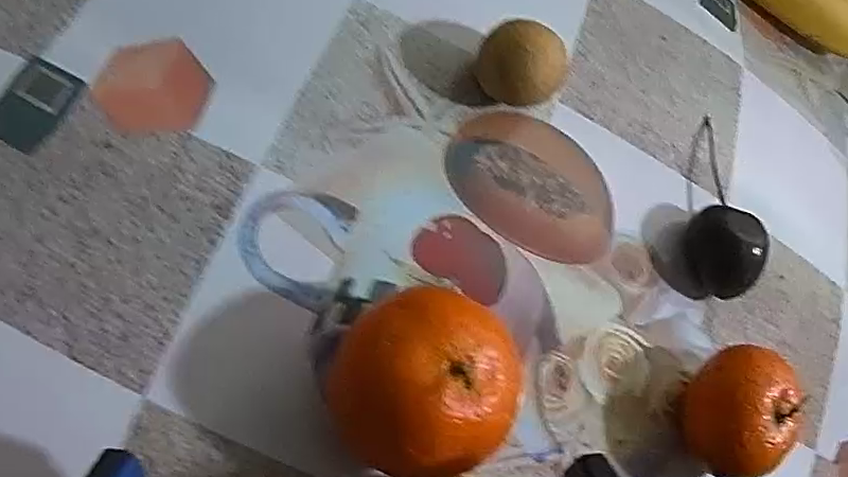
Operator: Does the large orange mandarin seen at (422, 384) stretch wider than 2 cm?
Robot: Yep
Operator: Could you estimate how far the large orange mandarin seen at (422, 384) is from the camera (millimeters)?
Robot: 119 mm or so.
